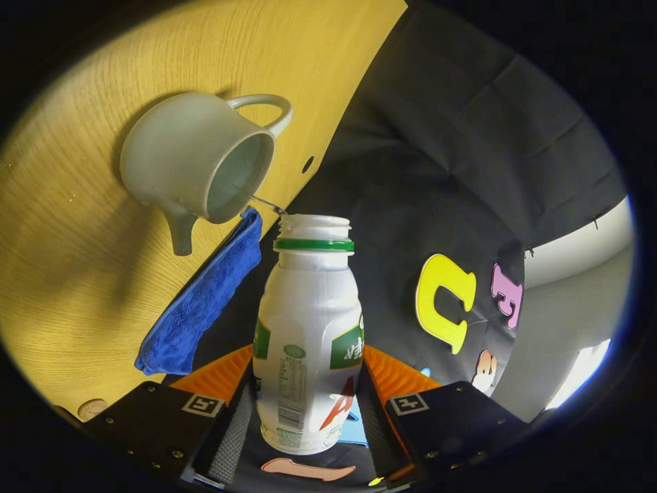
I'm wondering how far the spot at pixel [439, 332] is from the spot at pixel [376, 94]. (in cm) 98.0 centimeters
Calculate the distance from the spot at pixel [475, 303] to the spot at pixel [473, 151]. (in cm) 71.5 centimeters
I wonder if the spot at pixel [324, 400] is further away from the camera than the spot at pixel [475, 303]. nope
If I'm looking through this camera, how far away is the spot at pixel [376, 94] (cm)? 65.4 centimeters
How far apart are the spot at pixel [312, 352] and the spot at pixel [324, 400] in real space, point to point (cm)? 3.6 centimeters
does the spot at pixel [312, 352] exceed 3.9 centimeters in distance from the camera yep
